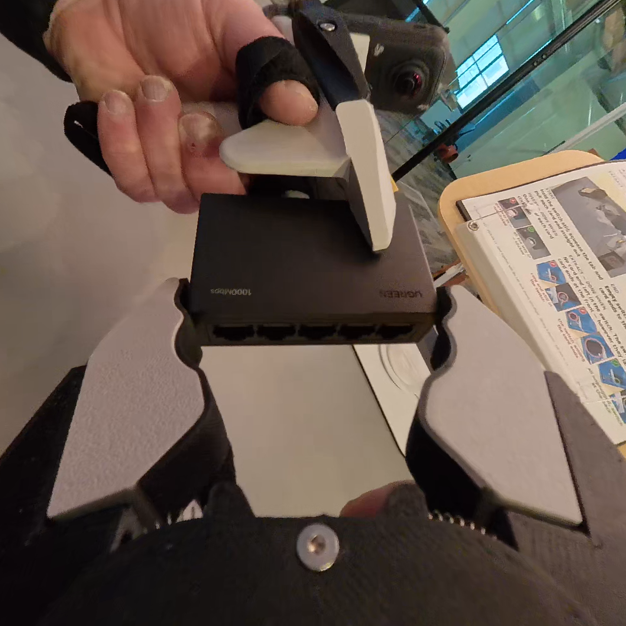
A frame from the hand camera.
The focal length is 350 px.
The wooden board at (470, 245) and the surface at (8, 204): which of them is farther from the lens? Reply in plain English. The wooden board at (470, 245) is more distant.
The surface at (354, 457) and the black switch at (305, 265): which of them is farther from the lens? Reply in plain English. The surface at (354, 457) is more distant.
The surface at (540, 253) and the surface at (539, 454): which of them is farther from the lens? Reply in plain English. The surface at (540, 253) is more distant.
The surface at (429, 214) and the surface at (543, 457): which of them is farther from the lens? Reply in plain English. The surface at (429, 214) is more distant.
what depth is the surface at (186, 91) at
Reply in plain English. 16.5 cm, roughly.
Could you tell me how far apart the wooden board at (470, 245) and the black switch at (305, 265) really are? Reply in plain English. 31.3 cm or so.
